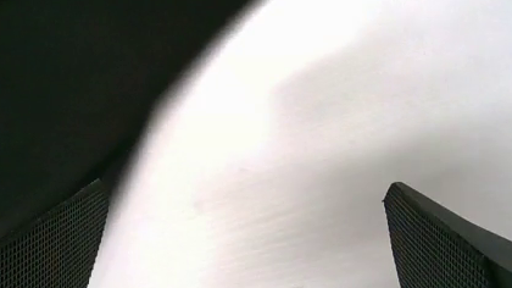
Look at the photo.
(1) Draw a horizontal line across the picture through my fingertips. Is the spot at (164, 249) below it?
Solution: Yes.
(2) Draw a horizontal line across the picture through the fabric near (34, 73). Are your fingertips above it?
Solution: No.
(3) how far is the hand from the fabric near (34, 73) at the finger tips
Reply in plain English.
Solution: That's about 20.1 centimeters.
